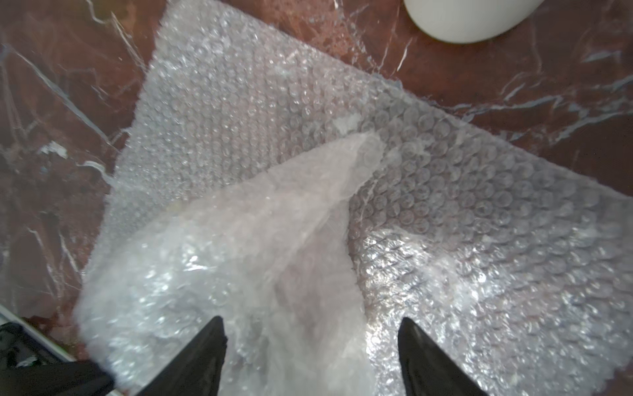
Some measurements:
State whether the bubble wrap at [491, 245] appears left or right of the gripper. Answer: right
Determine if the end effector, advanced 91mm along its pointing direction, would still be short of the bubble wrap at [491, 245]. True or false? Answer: False
